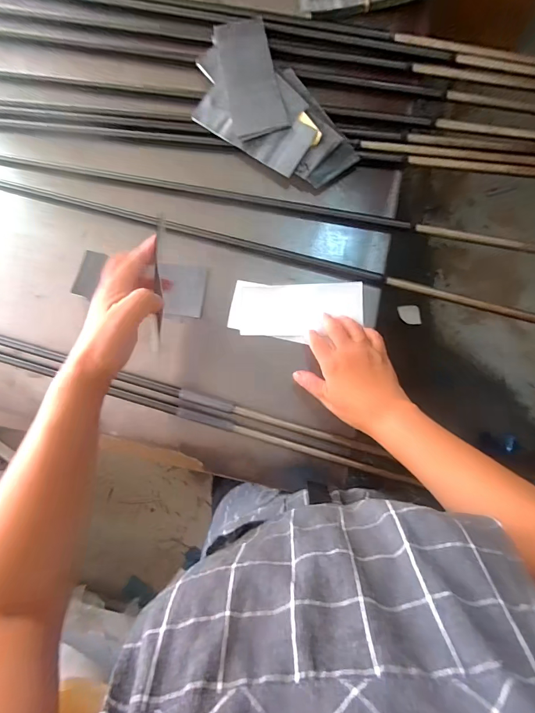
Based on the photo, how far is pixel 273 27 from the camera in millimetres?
475

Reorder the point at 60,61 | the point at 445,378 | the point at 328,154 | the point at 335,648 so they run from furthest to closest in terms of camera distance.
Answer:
the point at 445,378, the point at 60,61, the point at 328,154, the point at 335,648

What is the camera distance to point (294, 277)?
0.477 metres

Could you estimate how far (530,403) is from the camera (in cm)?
117.1

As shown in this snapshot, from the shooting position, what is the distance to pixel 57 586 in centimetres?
27.6

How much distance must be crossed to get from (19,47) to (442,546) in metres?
0.811

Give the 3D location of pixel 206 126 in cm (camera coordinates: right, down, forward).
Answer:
(-8.2, -31.2, 48.3)

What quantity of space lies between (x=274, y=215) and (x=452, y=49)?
1.011ft

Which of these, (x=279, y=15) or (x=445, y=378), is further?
(x=445, y=378)

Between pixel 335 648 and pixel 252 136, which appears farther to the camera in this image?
pixel 252 136

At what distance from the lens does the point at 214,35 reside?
18.88 inches

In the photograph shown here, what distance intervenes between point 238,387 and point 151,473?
0.932 meters

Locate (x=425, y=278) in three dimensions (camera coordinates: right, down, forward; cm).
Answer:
(54.0, -26.5, 121.7)

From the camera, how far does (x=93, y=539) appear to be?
4.025ft

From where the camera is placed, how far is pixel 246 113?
471 millimetres

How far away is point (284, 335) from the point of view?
47.3cm

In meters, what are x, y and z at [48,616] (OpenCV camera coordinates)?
(-0.165, 0.197, 0.269)

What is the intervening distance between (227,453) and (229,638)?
0.275 meters

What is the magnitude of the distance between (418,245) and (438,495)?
105.6cm

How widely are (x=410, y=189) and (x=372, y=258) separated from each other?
88.9cm

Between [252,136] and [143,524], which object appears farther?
[143,524]

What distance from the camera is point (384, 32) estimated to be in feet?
1.556

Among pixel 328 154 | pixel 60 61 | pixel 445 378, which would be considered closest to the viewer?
pixel 328 154
